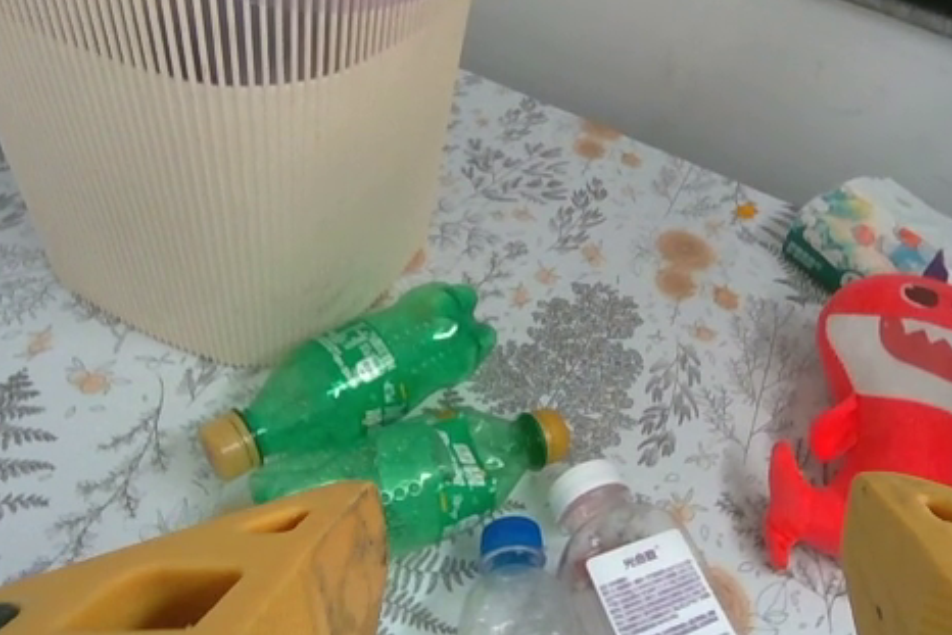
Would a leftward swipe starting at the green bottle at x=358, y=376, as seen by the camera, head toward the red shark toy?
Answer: No
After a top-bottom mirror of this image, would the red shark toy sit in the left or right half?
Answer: Right
